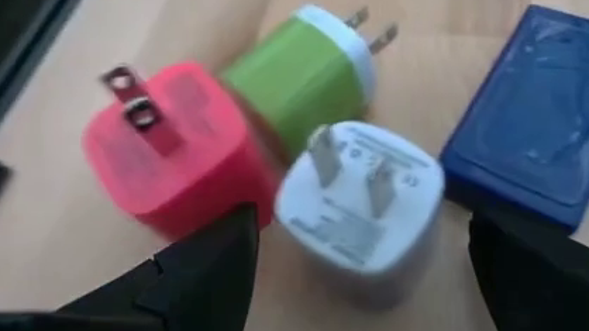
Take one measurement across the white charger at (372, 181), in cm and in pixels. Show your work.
Physical size ≈ 3.2 cm
Edges: (326, 267), (398, 135)
Size in the image = √((398 - 326)² + (267 - 135)²) = 150 px
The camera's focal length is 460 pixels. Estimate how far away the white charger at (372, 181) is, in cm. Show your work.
Depth = focal length × physical size / size in the image = 460 × 3.2 / 150 = 9.8 cm
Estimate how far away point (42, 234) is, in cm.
15.2
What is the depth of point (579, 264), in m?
0.072
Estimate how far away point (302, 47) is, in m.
0.121
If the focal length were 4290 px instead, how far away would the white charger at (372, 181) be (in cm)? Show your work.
Depth = focal length × physical size / size in the image = 4290 × 3.2 / 150 = 91.5 cm
